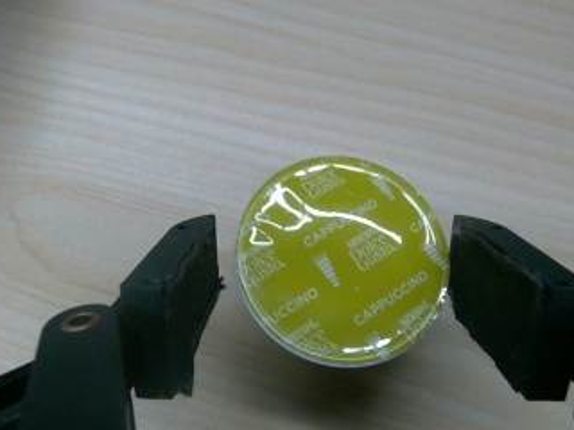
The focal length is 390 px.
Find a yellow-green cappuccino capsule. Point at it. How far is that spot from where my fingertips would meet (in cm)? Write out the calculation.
Where the fingertips would meet: at (329, 237), depth ~ 11.2 cm
Yellow-green cappuccino capsule: at (343, 269), depth ~ 9.5 cm
Forward = object depth - fingertip depth = 9.5 - 11.2 = -1.7 cm
Right of the fingertips ~ 0.2 cm
Down from the fingertips ~ 0.7 cm
Total distance = sqrt(forward**2 + right**2 + down**2) = sqrt((-1.7)**2 + 0.2**2 + 0.7**2) = 1.8 cm
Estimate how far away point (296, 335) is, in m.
0.09
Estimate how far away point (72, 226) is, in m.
0.13
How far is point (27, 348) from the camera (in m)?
0.12
